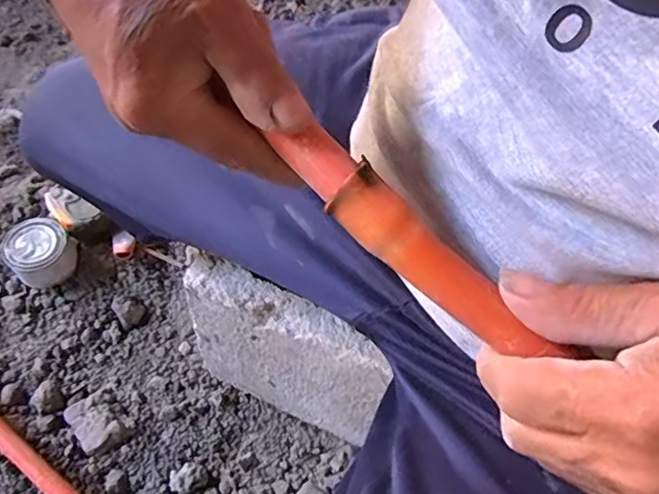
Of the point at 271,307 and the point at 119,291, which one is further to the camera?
the point at 119,291

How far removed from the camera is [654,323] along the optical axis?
18.6 cm

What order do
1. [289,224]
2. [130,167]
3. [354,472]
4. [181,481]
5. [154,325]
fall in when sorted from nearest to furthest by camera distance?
[354,472], [289,224], [130,167], [181,481], [154,325]

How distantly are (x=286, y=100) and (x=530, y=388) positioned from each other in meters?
0.135

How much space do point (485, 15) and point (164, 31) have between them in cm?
11.2

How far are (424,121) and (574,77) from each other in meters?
0.060

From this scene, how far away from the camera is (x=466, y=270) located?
0.684ft

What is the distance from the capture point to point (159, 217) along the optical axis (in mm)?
379

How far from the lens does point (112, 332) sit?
0.635m

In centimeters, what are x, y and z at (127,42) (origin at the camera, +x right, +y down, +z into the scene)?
(-7.0, -7.0, 18.7)

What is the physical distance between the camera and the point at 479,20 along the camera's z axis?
0.638 feet

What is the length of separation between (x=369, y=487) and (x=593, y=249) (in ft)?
0.447

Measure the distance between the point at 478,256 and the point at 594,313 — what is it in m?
0.049

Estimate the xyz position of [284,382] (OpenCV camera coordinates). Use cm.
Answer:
(-4.4, 13.1, 53.0)

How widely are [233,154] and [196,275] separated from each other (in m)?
0.258

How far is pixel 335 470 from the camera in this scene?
1.849 feet

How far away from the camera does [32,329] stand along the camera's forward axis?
2.071ft

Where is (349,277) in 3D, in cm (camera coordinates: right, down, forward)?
(1.1, 1.7, 30.9)

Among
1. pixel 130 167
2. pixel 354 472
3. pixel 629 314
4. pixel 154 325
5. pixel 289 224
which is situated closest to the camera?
pixel 629 314

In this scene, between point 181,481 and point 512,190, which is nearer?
point 512,190

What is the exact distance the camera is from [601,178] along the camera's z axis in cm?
17.6

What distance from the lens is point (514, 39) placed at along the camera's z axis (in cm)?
19.2

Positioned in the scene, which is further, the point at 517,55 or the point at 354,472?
the point at 354,472
